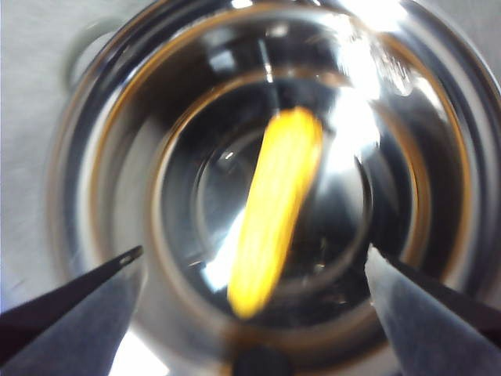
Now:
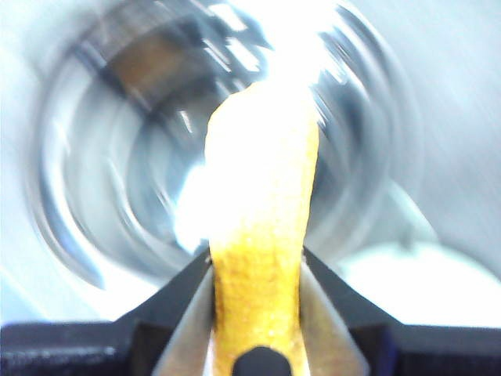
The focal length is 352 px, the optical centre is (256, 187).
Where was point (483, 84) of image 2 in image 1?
out of view
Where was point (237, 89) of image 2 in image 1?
hidden
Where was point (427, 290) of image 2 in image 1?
out of view
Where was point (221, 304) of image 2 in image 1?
moved
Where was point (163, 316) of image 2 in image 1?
on the gripper
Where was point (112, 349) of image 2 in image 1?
on the gripper
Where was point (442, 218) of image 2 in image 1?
out of view
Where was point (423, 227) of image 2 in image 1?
out of view
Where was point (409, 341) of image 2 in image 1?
on the gripper
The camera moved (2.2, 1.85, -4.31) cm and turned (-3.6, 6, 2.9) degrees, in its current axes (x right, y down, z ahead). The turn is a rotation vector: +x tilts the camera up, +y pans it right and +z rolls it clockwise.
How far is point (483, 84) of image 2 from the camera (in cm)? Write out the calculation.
In image 1: out of view, so can't triangulate
Depth by eye ≈ 34.4 cm
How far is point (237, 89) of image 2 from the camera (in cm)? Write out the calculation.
In image 1: hidden, so can't triangulate
Depth by eye ≈ 31.9 cm
